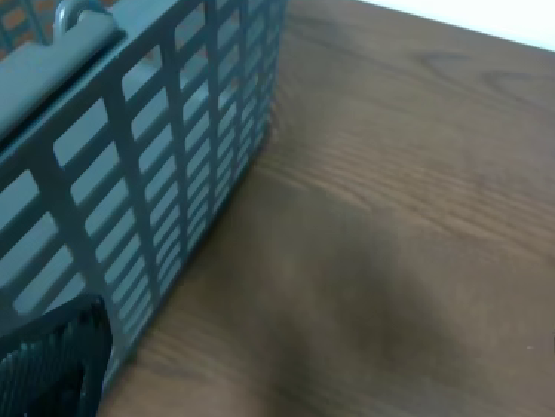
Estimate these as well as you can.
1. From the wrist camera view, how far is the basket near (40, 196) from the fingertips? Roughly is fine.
approximately 11 centimetres
